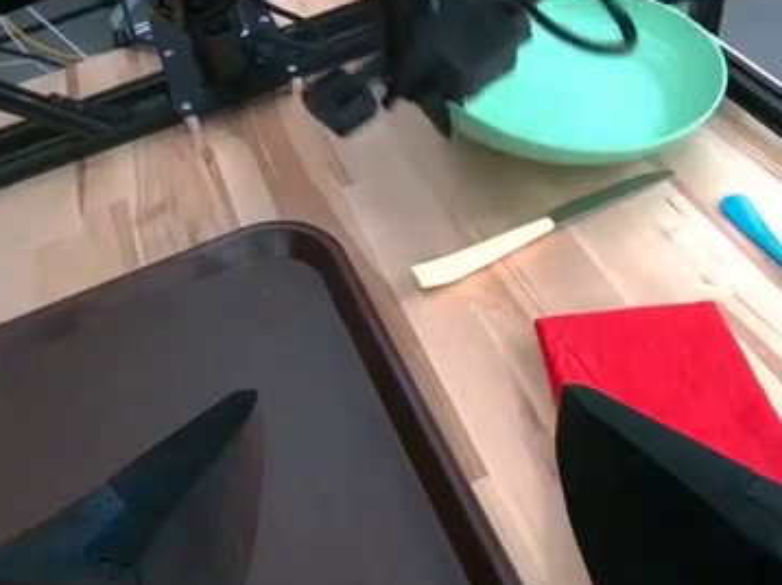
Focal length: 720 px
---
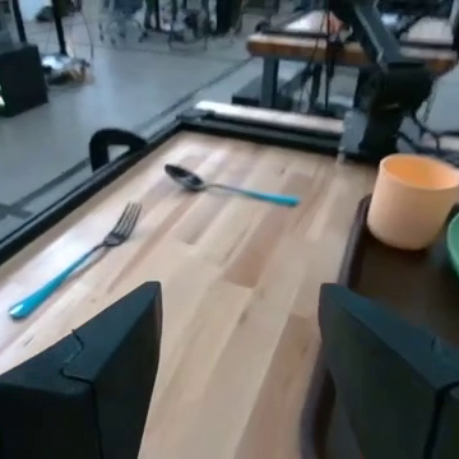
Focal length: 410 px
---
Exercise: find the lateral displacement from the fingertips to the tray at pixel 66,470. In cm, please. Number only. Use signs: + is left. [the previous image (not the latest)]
+19.0

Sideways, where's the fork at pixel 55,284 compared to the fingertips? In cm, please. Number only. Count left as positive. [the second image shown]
+17.6

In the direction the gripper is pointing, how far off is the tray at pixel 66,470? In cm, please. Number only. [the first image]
29.7

